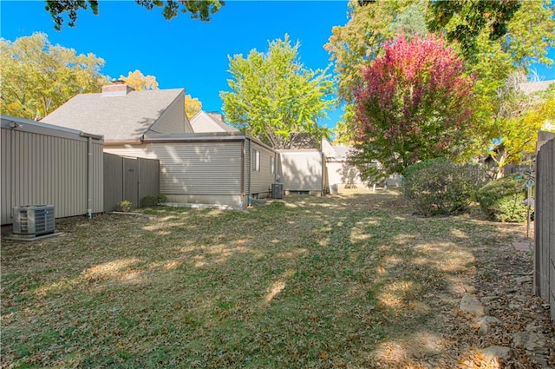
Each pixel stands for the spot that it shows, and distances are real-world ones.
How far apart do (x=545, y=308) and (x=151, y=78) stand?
40976mm

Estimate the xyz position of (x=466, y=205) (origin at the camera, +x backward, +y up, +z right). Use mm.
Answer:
(-9125, -652, 5932)

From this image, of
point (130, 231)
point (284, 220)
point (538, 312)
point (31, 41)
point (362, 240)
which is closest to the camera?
point (538, 312)

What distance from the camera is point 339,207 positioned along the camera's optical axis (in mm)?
12094

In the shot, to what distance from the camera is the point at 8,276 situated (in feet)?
13.3

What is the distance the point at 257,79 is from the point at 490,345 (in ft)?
81.5

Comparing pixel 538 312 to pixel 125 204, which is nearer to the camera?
pixel 538 312

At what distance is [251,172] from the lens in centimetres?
1271

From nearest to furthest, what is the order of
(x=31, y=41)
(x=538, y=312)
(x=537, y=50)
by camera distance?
(x=538, y=312) → (x=537, y=50) → (x=31, y=41)

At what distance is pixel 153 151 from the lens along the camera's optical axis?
40.7 ft

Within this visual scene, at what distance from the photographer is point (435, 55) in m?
11.1

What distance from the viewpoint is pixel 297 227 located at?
7.59 meters

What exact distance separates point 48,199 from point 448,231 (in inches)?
386

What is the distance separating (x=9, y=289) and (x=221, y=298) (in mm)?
2699

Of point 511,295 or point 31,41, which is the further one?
point 31,41

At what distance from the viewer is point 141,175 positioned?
36.4ft

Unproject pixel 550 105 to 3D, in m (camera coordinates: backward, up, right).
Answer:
(-12.52, 3.39, 11.72)

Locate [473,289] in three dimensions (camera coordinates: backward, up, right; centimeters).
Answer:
(-339, -122, 229)

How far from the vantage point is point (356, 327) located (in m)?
2.67

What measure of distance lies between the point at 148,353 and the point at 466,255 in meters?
4.80

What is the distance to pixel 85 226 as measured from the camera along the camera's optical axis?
24.7 ft

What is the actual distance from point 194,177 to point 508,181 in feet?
34.2

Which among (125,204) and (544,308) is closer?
(544,308)
